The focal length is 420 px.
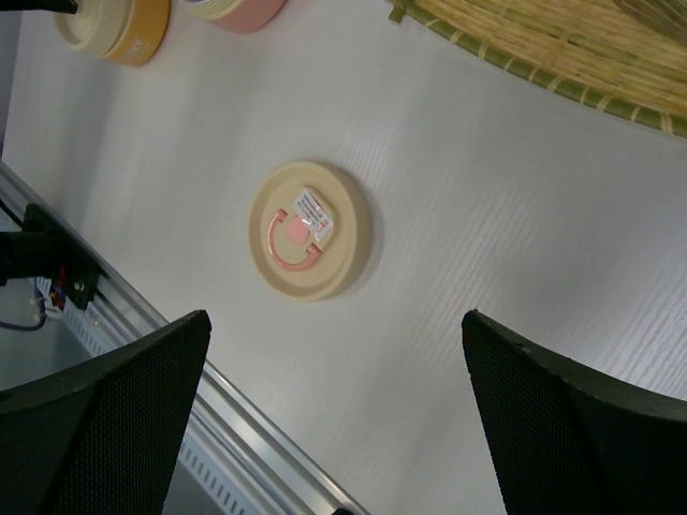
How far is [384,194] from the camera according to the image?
317mm

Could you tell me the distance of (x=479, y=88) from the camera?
276mm

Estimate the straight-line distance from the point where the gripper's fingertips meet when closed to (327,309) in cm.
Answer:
20.4

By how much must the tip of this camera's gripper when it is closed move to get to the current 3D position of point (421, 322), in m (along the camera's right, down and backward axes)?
(0.061, 0.025, -0.159)

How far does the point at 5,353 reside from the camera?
0.72 metres

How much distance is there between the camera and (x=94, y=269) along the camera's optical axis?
0.53m

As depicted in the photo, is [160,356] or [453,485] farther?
[453,485]

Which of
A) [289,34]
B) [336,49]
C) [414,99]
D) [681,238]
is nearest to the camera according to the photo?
[681,238]

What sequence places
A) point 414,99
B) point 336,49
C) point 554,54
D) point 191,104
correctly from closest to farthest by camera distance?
point 554,54
point 414,99
point 336,49
point 191,104

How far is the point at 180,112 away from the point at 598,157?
38.4cm

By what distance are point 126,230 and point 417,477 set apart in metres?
0.42

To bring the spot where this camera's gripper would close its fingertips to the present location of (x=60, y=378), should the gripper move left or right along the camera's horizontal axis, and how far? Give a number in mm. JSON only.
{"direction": "left", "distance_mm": 55}

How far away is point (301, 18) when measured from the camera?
0.35m

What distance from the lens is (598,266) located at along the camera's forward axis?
246 millimetres

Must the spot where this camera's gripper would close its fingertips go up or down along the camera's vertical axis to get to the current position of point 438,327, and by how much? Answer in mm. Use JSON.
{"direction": "down", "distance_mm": 28}

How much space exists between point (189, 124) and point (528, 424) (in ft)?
1.40

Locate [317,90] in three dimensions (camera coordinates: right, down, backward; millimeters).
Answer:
(-22, -140, -344)

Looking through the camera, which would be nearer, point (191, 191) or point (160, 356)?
point (160, 356)

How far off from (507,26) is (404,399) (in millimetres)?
264

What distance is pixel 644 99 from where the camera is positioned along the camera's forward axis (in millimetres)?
221

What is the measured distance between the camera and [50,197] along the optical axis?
60.1cm

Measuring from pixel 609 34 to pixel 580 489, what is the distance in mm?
251

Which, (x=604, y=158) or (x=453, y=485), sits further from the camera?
(x=453, y=485)

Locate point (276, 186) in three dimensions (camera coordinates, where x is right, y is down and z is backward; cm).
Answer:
(-5.7, -6.3, -35.7)

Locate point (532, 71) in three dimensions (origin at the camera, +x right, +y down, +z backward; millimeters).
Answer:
(113, -114, -249)

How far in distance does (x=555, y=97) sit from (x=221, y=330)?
0.35 m

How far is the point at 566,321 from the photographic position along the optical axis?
0.843 feet
